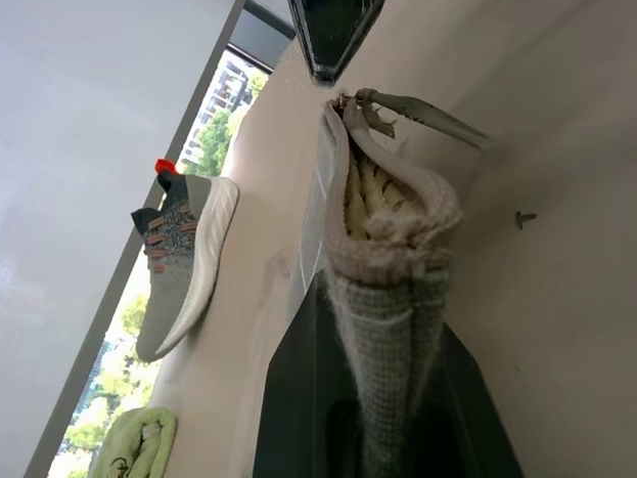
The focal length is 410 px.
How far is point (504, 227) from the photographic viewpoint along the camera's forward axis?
11.7cm

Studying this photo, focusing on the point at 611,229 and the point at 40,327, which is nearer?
the point at 611,229

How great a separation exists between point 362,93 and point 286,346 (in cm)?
9.0

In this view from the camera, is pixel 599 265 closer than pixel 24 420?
Yes

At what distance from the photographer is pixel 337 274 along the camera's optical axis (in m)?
0.062

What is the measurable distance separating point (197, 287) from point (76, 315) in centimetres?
38.0

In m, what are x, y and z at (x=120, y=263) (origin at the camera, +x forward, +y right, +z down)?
(0.710, -0.351, 0.044)

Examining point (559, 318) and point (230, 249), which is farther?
point (230, 249)

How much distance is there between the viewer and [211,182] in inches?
18.04

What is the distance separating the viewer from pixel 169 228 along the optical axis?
0.422 m

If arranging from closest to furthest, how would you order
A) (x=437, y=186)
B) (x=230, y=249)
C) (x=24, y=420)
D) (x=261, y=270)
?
(x=437, y=186) < (x=261, y=270) < (x=230, y=249) < (x=24, y=420)

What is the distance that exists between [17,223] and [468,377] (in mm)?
752

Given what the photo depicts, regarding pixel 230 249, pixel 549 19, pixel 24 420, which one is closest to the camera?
pixel 549 19

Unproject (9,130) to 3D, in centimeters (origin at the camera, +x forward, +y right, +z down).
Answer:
(64.1, -49.7, -17.5)

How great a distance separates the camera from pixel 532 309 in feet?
0.327

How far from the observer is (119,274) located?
705 mm

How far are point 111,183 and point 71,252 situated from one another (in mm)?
142

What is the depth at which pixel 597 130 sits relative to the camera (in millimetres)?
104

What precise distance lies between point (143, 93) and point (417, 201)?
84.1 cm

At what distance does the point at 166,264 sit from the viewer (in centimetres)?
40.9

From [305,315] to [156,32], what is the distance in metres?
0.906

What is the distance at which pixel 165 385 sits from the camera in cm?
45.1

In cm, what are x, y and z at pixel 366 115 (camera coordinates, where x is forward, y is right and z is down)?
(12.1, 1.4, -3.7)
